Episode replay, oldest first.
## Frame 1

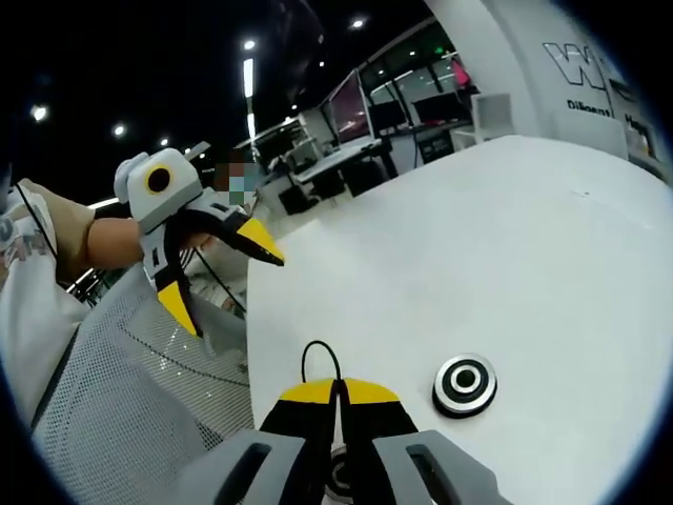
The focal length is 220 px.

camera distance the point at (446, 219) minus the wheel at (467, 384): 19.7cm
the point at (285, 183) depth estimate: 341.0cm
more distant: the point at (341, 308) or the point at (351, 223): the point at (351, 223)
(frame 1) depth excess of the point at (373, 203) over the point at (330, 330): 24.6cm
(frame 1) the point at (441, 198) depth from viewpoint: 36.5cm
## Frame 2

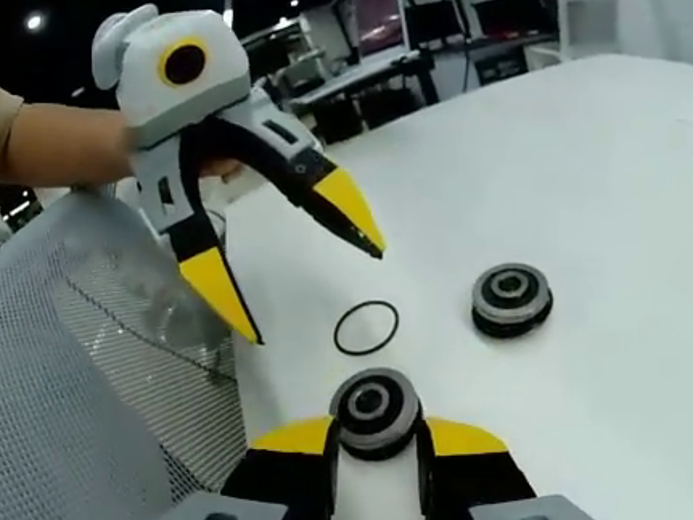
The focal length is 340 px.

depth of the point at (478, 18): 251.7cm
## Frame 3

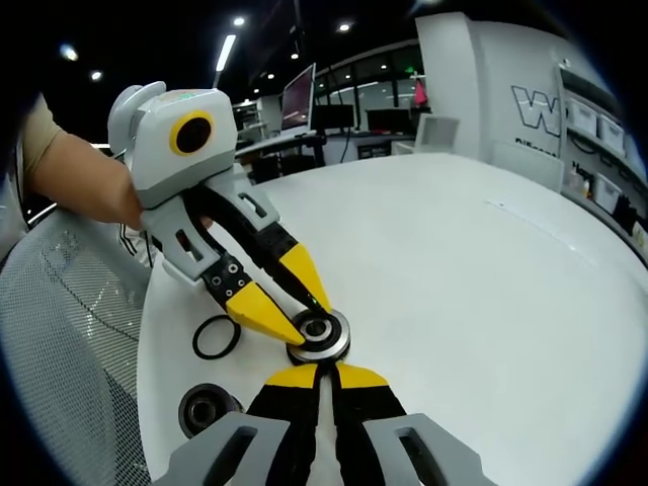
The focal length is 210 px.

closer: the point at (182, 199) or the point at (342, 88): the point at (182, 199)
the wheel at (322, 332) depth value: 12.4cm
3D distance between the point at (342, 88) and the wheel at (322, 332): 459.3cm
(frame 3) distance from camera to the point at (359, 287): 18.1cm
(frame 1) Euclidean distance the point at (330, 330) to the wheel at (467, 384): 14.3cm
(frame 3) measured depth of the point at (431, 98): 156.2cm
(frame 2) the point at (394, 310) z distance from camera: 20.8cm
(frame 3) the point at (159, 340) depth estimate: 14.1cm
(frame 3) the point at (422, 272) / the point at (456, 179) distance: 41.5cm
